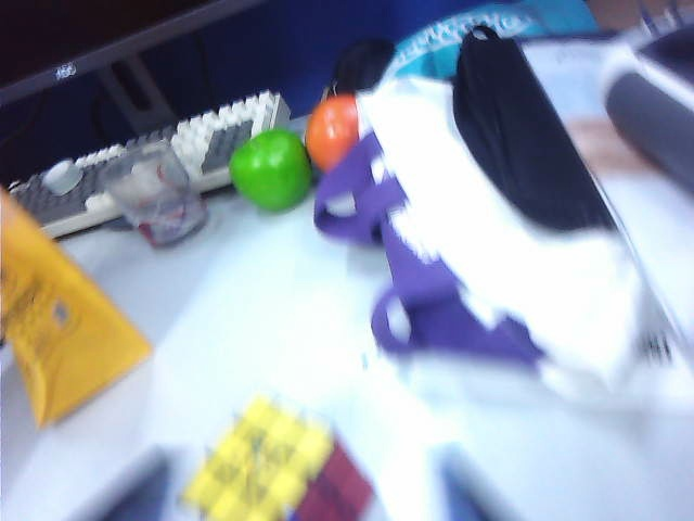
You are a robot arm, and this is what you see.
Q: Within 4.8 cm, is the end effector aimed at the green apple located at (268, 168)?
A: No.
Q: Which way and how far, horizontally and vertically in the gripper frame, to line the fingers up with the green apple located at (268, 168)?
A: You'd move 7.9 cm left and 8.9 cm down.
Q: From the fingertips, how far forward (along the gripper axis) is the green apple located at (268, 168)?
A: I'd say 37.9 cm.
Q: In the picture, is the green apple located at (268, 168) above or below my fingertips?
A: The green apple located at (268, 168) appears above the fingertips in the picture.
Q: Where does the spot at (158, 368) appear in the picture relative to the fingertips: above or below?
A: In the picture, the spot at (158, 368) is above the fingertips.
